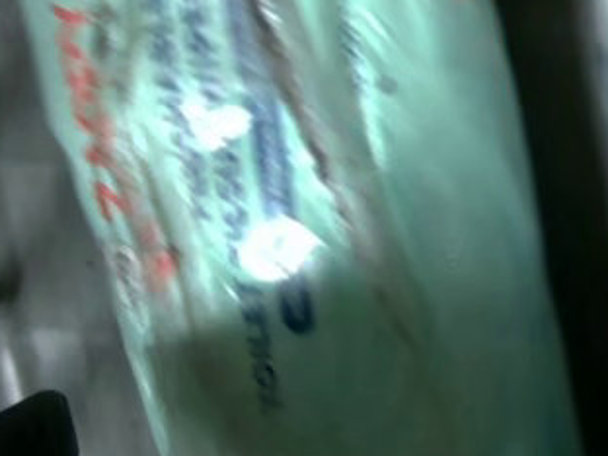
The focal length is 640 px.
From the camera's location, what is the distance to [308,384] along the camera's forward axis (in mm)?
90

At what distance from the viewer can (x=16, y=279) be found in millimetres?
156

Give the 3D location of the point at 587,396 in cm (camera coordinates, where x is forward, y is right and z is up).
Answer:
(9.7, 4.5, -2.7)

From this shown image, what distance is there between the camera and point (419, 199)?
0.261 feet

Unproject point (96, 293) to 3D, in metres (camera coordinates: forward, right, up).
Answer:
(0.147, -0.046, -0.014)

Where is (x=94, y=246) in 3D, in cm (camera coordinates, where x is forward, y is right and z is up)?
(14.5, -4.6, -0.4)

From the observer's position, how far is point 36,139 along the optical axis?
145mm

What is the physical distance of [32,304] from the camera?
156 mm

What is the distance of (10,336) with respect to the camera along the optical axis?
16.1 cm

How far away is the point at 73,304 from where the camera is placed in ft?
0.495

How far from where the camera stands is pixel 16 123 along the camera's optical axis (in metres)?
0.147

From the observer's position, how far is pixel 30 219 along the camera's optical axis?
0.150 meters
